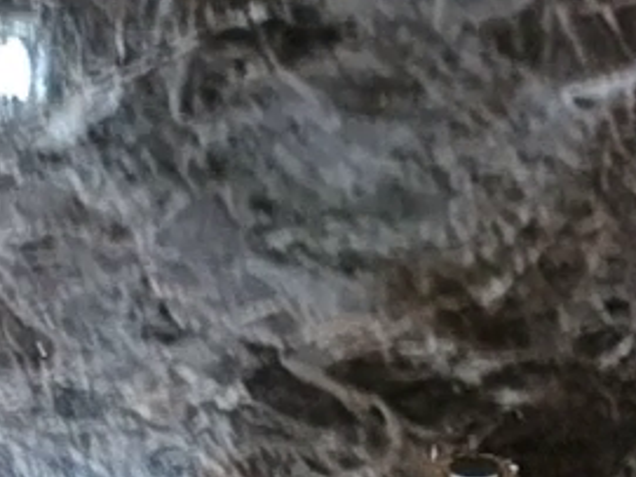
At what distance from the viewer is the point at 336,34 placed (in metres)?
0.084

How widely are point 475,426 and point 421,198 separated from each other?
0.028 metres

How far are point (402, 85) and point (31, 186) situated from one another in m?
0.046

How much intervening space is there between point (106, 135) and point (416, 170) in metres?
0.036

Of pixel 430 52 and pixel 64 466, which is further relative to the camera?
pixel 64 466

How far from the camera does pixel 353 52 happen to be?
0.084m

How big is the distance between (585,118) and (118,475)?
73 millimetres

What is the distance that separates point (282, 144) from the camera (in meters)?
0.088

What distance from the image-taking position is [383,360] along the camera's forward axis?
0.300 ft

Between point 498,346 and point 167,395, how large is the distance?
0.133 ft

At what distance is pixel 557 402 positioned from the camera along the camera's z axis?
8.9cm

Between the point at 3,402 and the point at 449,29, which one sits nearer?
the point at 449,29

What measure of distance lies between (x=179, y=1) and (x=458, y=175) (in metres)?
0.036

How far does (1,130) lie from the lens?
0.093m

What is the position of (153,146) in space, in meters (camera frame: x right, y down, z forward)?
(-0.019, -0.010, 0.090)

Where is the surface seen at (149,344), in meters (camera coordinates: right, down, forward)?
(-0.021, 0.013, 0.096)

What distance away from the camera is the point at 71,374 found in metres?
0.099

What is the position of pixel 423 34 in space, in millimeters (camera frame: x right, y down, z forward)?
(11, -21, 82)

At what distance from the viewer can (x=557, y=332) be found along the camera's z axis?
8.7 centimetres

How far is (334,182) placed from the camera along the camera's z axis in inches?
3.45
